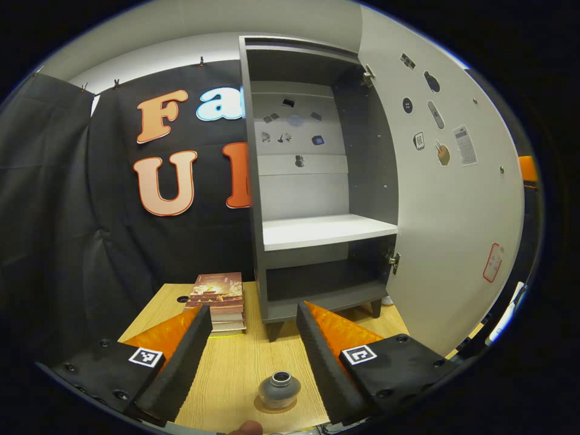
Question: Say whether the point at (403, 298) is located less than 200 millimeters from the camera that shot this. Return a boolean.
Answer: false

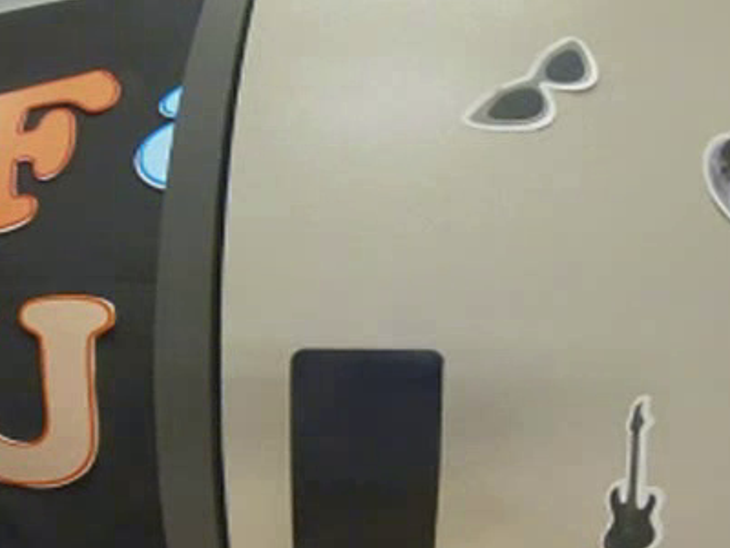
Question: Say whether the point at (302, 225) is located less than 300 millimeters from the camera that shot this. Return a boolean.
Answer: true

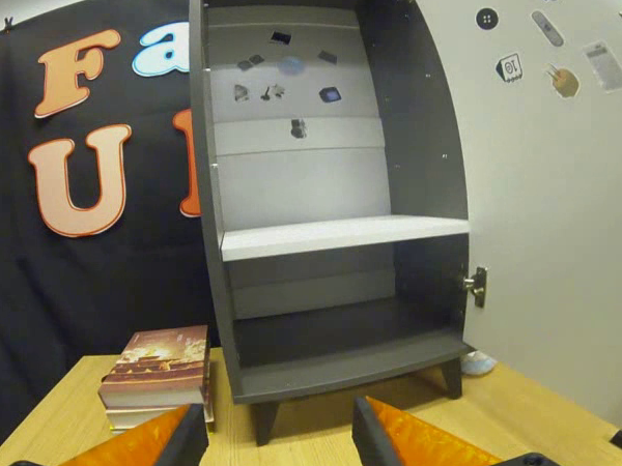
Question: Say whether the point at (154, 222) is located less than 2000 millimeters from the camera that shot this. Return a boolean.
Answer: true

